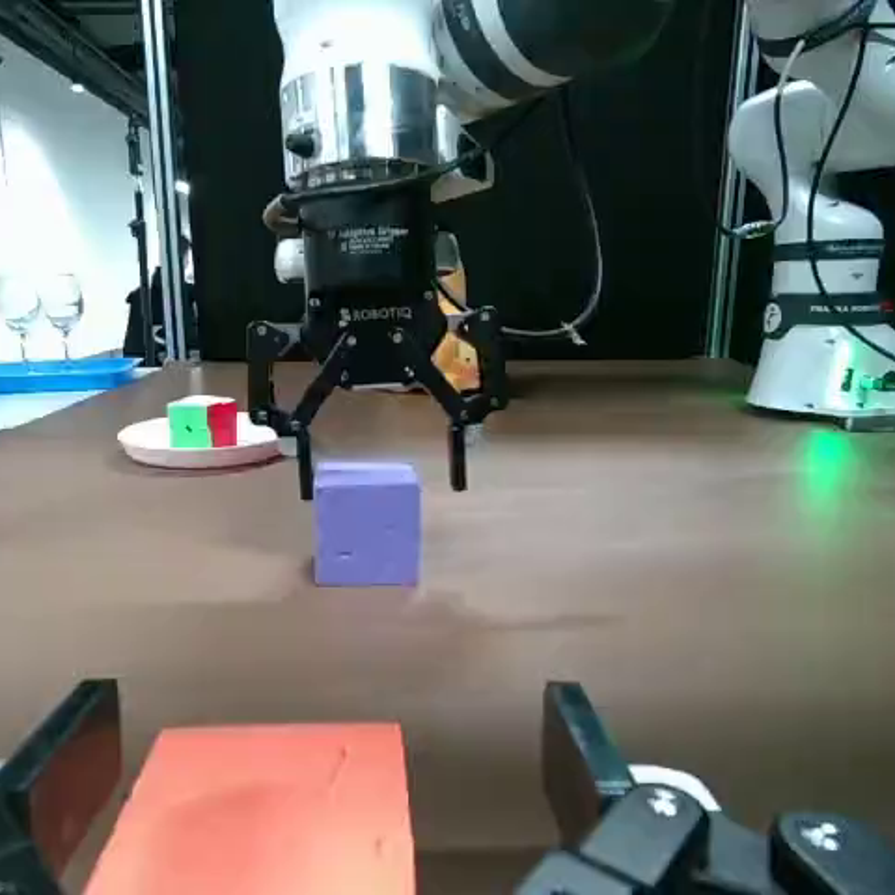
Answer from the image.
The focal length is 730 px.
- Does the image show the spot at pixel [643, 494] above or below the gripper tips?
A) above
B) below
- A
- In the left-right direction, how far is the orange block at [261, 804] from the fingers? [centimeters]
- left 1.6 centimeters
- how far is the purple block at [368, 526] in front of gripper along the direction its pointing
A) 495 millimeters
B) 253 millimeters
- B
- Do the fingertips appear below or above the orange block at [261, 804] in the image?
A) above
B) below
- A
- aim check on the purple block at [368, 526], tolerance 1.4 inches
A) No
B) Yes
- B
